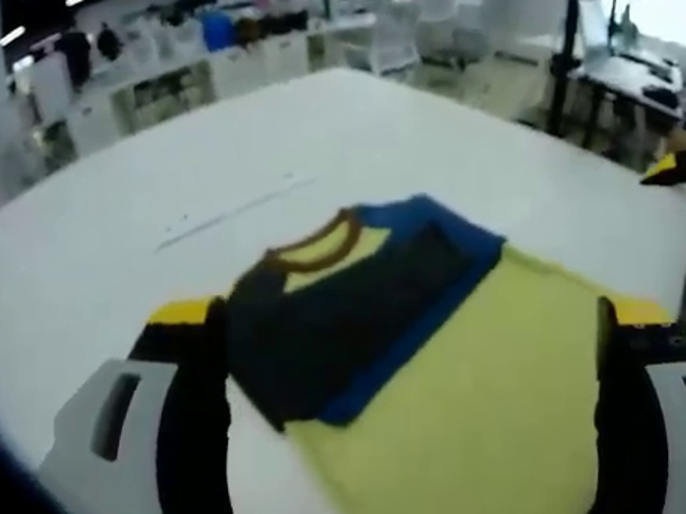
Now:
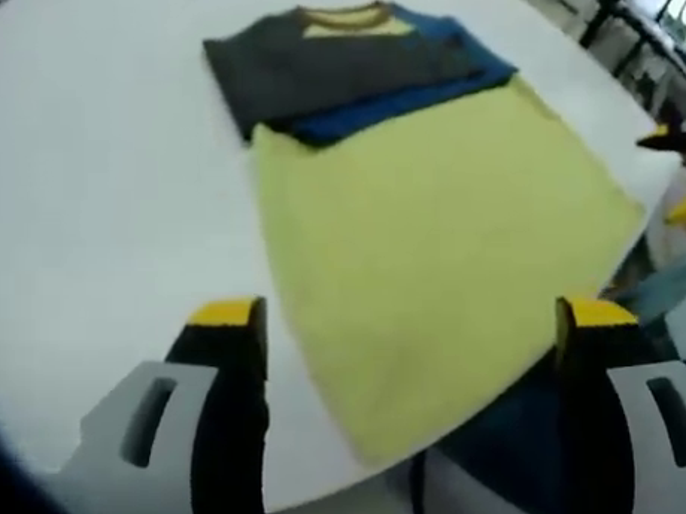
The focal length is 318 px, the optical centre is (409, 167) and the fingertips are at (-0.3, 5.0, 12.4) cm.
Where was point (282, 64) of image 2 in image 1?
[278, 344]
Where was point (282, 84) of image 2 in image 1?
[286, 369]
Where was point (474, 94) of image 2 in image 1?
[471, 294]
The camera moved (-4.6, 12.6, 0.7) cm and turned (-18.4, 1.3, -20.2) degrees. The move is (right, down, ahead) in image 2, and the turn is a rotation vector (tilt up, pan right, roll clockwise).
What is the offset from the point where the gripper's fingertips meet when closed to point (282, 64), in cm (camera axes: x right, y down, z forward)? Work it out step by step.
In image 1: (278, 344)
Lens distortion: too large to triangulate
Depth by eye ~ 27.1 cm
Right of the camera ~ -11.9 cm
Down from the camera ~ -9.7 cm
From the fingertips = (right, down, depth) - fingertips = (-11.9, -9.7, 27.1) - (-0.3, 5.0, 12.4) = (-11.6, -14.7, 14.7) cm
Between the fingers? no
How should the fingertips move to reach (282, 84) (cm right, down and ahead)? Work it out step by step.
In image 1: (286, 369)
Lens distortion: too large to triangulate
Depth by eye ~ 25.3 cm
Right of the camera ~ -11.0 cm
Down from the camera ~ -7.2 cm
From the fingertips = (right, down, depth) - fingertips = (-11.0, -7.2, 25.3) - (-0.3, 5.0, 12.4) = (-10.7, -12.2, 12.9) cm
Between the fingers? no
